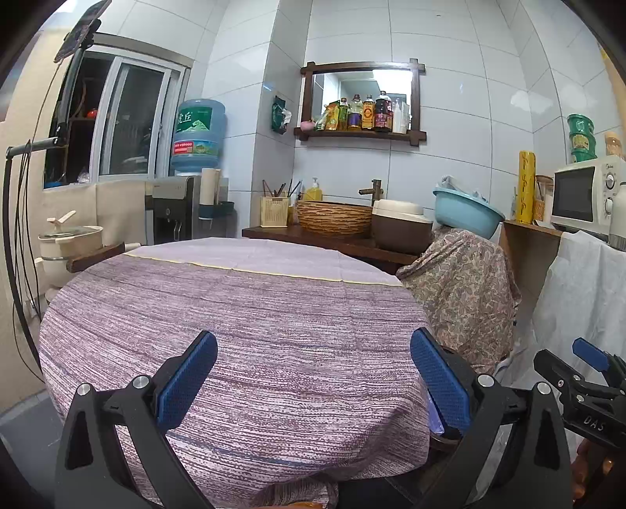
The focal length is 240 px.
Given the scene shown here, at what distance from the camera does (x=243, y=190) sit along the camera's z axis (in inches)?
44.80

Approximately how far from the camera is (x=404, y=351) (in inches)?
11.46

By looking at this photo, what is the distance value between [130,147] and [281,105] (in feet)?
2.853

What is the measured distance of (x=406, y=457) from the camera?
9.05 inches

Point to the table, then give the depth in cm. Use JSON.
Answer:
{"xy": [243, 313], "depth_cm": 35.1}

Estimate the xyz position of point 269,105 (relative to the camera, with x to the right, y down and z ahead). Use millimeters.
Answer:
(-235, -830, 1066)

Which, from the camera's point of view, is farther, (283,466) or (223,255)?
(223,255)

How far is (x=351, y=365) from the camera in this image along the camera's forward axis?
260 millimetres

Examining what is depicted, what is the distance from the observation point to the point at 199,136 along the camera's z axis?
3.098 ft

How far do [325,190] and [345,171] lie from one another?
0.548 feet

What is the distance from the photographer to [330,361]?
0.267 metres

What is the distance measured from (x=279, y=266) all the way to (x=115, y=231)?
96.0 cm

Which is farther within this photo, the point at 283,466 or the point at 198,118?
the point at 198,118

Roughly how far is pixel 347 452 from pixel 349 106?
4.767 feet

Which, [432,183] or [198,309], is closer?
[198,309]

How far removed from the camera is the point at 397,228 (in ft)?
2.700

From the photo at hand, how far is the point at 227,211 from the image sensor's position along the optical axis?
110.2 cm

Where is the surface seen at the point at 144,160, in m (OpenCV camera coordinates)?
(-0.926, -0.556, 0.988)
